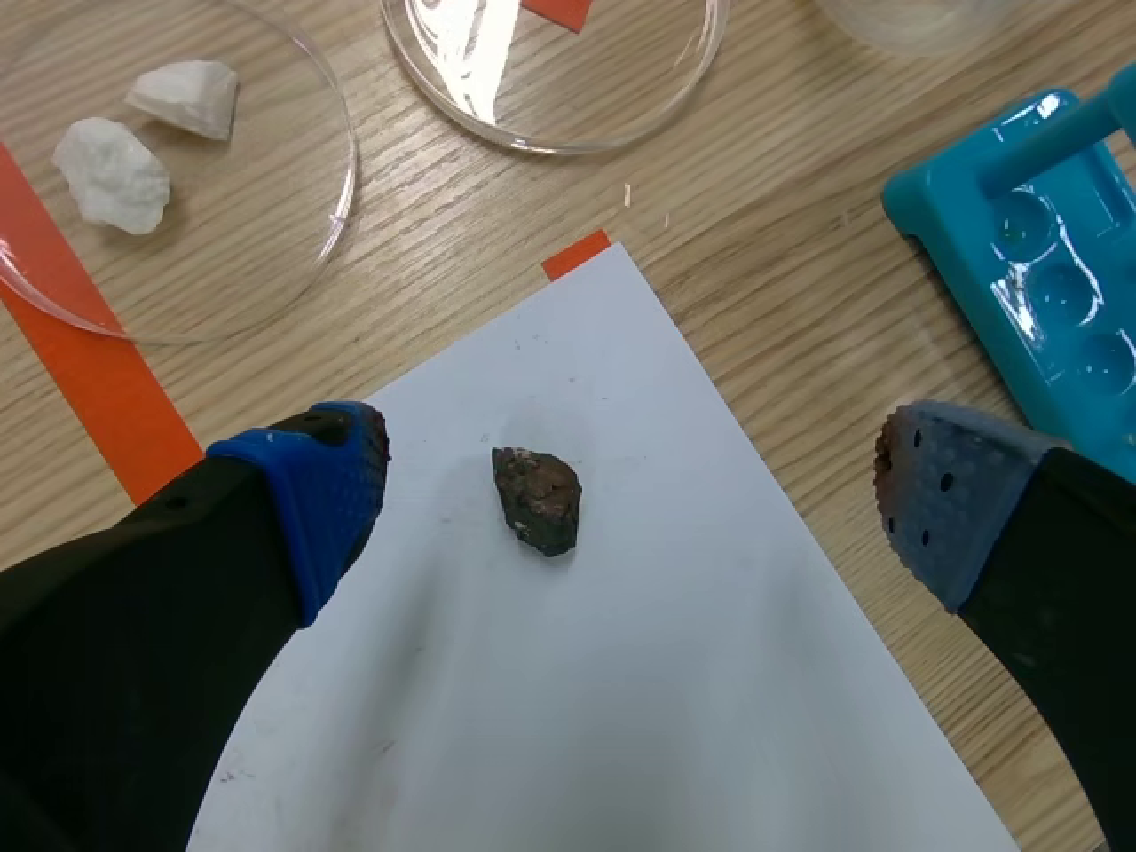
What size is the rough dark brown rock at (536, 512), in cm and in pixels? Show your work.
True size ≈ 2.3 cm
Endpoints: (536, 453), (536, 549)
Size in pixels = 549 - 453 = 96 px
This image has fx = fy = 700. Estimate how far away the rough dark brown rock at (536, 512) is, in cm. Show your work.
Distance = focal length × true size / size in pixels = 700 × 2.3 / 96 = 16.8 cm
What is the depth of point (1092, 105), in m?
0.15
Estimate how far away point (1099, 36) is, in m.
0.21
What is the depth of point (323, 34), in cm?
18.1
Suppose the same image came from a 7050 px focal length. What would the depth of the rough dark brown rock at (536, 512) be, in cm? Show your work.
Distance = focal length × true size / size in pixels = 7050 × 2.3 / 96 = 168.9 cm
